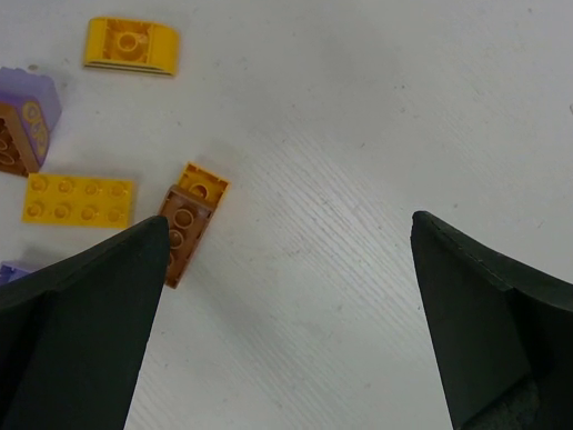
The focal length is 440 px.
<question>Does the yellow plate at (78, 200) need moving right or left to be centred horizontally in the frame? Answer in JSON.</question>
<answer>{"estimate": "right"}</answer>
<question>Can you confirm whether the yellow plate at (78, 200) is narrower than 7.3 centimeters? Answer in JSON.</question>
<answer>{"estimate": true}</answer>
